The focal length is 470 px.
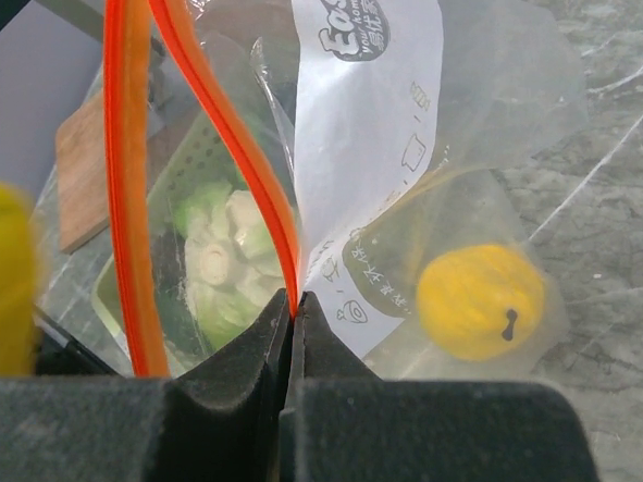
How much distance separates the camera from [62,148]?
26.96 inches

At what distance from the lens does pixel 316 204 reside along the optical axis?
0.13 metres

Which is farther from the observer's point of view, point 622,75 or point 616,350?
point 622,75

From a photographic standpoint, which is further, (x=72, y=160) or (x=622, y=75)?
(x=72, y=160)

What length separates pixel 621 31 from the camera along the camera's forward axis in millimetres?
346

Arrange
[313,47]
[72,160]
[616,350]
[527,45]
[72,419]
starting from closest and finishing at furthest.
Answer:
[72,419] → [313,47] → [616,350] → [527,45] → [72,160]

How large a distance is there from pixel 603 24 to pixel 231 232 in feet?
1.07

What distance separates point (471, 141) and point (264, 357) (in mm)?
331

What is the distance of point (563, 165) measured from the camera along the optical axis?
0.34 m

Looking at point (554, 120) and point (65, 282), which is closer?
point (554, 120)

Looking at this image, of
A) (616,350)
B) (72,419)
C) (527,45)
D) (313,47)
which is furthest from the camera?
(527,45)

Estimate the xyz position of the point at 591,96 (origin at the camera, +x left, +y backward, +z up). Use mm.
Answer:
(-196, -344, 105)

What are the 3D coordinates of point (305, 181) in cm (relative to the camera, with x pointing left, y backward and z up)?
(0.4, -12.6, 1.6)

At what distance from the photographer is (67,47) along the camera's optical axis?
0.73m

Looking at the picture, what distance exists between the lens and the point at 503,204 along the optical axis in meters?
0.35

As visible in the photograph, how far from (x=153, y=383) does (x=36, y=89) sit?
0.84 metres

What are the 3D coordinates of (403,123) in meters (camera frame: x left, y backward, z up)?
(-0.024, -0.141, 0.035)

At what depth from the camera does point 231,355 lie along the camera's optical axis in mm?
90

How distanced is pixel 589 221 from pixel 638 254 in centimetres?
3.6

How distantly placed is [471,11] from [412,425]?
1.486ft

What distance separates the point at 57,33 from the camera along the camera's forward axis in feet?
2.34

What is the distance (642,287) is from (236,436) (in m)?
0.33

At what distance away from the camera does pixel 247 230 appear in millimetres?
372
